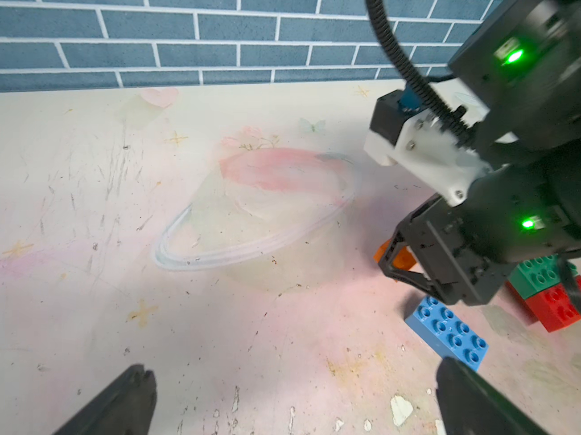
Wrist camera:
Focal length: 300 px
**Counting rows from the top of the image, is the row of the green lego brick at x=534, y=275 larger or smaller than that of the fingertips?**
The row number is smaller for the green lego brick at x=534, y=275.

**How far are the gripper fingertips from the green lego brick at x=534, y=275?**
Close to 30 centimeters.

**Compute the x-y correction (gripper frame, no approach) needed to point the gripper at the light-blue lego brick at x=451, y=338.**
Move the gripper 13 centimeters right and 13 centimeters down.

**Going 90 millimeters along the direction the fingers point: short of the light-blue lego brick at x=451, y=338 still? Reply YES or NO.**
YES.

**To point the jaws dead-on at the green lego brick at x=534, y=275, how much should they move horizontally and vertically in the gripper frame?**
The in-plane displacement from the gripper axis to the green lego brick at x=534, y=275 amounts to 23 centimeters right and 11 centimeters down.

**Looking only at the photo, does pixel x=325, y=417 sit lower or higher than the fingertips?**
Pixel x=325, y=417 is lower in the photo.

